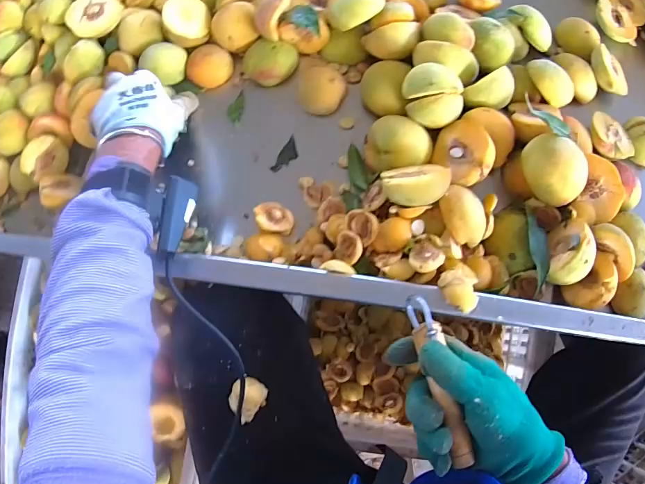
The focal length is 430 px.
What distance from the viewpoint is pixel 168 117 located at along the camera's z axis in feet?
1.235

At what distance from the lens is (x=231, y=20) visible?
417 millimetres

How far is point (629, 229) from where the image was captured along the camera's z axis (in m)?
0.354

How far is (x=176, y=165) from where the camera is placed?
46.0 centimetres

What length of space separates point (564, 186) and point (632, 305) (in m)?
0.145

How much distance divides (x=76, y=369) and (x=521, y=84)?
0.464 metres

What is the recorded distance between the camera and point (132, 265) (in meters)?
0.285

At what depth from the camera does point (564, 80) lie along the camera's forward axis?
37.4 centimetres

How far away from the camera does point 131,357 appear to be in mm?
247

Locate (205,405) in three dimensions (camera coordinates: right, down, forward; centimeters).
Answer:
(-10.7, 15.1, 36.4)

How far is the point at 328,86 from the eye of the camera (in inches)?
16.50

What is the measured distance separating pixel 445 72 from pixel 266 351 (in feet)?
1.005

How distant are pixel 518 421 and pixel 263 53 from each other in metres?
0.418

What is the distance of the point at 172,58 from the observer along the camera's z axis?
1.399ft

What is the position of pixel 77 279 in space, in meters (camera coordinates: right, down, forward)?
(-0.166, 0.023, 0.255)

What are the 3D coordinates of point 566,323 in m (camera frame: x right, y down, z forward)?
(0.219, 0.064, 0.328)

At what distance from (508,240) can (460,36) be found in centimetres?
20.4
